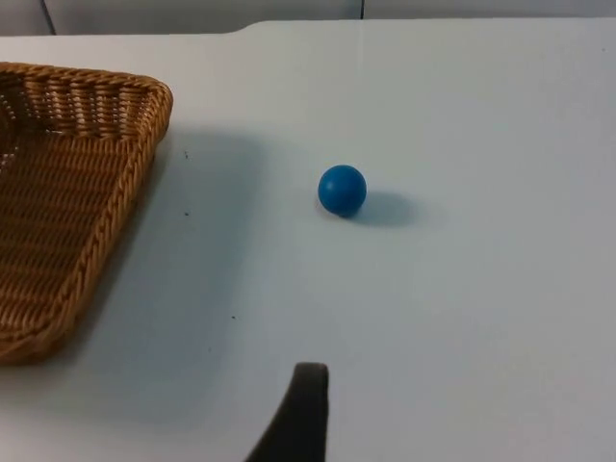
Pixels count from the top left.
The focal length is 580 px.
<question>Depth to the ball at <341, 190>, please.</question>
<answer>476 millimeters</answer>
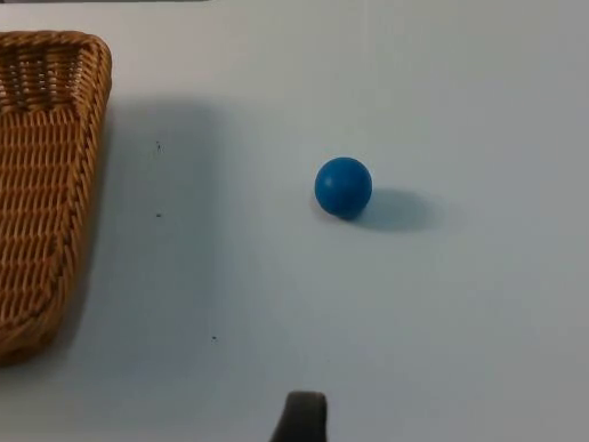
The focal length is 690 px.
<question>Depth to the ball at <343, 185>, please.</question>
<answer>476 millimeters</answer>
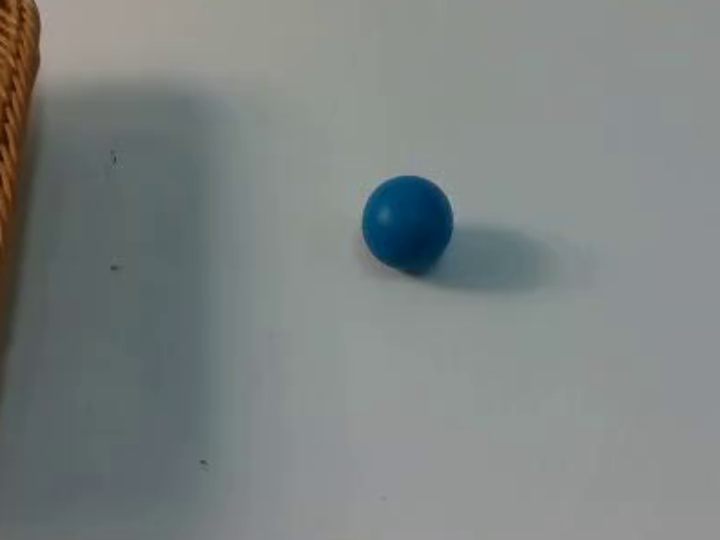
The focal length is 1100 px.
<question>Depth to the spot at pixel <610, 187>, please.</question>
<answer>544 millimeters</answer>
